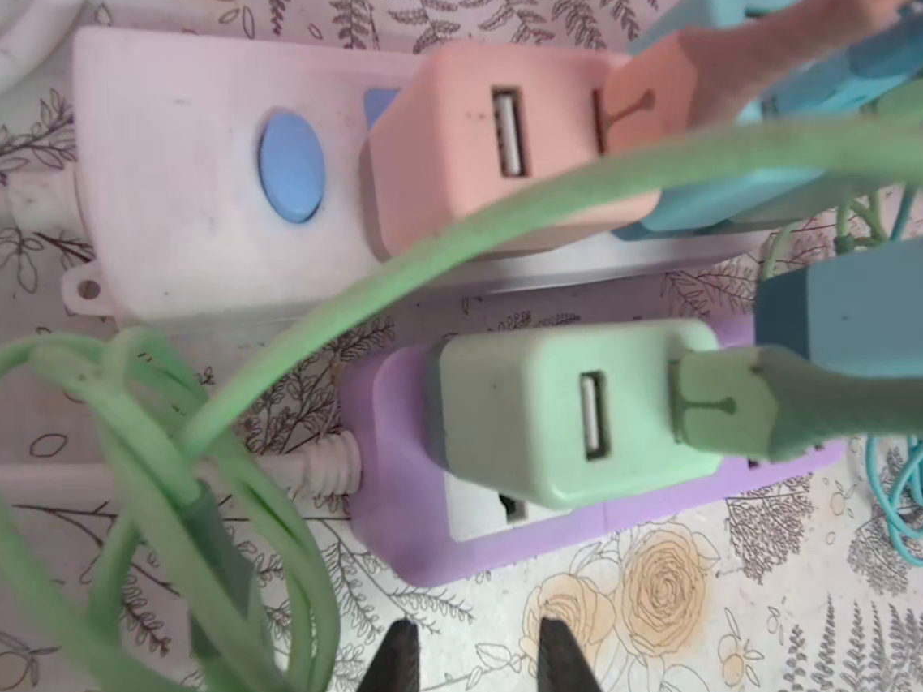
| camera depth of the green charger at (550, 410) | 0.079 m |
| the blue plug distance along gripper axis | 0.025 m |
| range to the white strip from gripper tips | 0.095 m |
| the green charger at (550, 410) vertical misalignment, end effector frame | up by 0.044 m |
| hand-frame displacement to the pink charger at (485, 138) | right by 0.002 m, up by 0.077 m, forward by 0.020 m |
